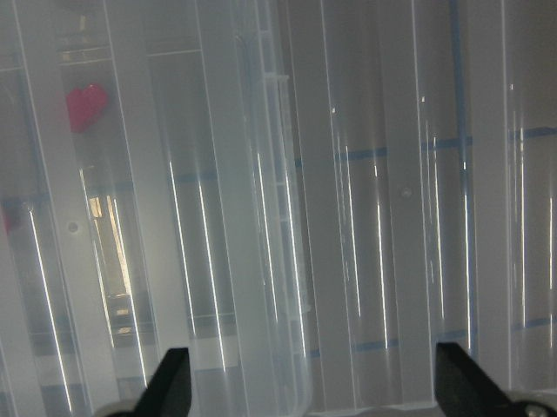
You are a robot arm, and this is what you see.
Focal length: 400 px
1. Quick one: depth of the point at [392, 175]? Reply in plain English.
The distance from the camera to the point at [392, 175] is 48 centimeters.
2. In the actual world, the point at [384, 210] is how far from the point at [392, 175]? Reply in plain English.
The distance separating the point at [384, 210] and the point at [392, 175] is roughly 4 centimeters.
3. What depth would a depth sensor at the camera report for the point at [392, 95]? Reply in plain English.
As far as I can tell, the point at [392, 95] is 46 centimeters from the camera.
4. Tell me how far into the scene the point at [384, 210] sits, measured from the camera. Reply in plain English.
From where the picture was taken, the point at [384, 210] is about 48 centimeters away.
